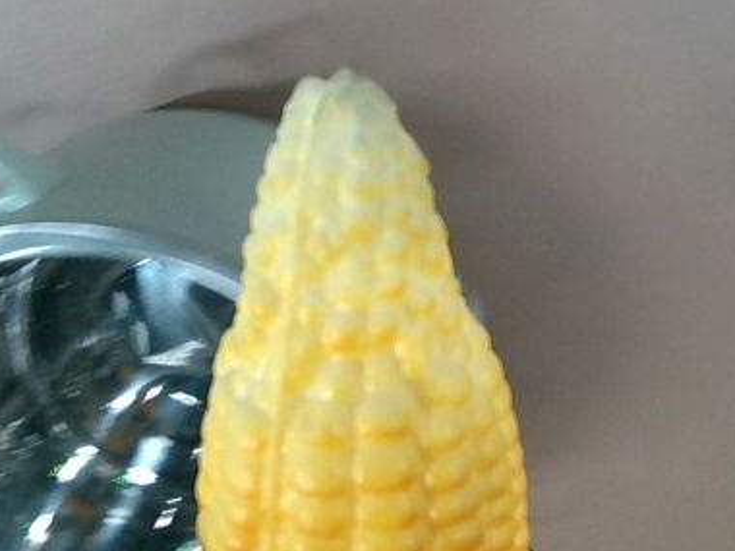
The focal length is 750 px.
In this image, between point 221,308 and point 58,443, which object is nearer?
point 221,308

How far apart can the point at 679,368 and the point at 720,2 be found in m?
0.185

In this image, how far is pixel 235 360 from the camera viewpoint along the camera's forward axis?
97 mm

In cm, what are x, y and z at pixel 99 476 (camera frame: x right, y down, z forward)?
(-12.6, 9.5, 37.2)

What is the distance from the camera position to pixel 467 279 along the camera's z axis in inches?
14.77

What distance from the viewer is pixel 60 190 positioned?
0.257m

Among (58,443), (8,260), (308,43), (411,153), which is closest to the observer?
(411,153)

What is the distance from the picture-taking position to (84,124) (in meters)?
0.370

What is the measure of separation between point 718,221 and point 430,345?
0.292 m

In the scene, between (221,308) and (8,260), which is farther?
(221,308)

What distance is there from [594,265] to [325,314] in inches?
11.49

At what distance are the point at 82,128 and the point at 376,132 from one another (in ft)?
1.014

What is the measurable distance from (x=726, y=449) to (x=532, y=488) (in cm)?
11.1

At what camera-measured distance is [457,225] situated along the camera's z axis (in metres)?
0.362

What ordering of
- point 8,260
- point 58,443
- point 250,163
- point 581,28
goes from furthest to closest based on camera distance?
point 58,443
point 581,28
point 250,163
point 8,260

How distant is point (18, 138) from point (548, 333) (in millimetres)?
282

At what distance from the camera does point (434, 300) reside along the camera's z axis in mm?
96

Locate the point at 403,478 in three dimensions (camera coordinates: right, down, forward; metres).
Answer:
(0.004, 0.024, 0.088)

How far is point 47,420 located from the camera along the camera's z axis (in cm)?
36.3

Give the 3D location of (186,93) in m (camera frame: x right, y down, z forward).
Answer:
(-0.083, -0.085, 0.354)

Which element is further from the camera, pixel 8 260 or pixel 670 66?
pixel 670 66

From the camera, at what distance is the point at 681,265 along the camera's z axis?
13.84 inches

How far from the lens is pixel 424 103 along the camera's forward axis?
336 millimetres
